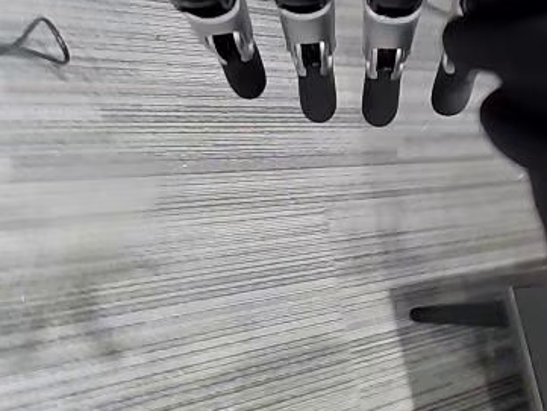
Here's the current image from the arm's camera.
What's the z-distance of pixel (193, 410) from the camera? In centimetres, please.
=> 59.9
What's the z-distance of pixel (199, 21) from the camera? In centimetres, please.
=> 13.4
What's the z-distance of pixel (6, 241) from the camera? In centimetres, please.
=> 58.4
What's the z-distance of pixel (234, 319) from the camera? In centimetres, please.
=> 63.2
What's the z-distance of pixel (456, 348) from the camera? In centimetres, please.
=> 71.9
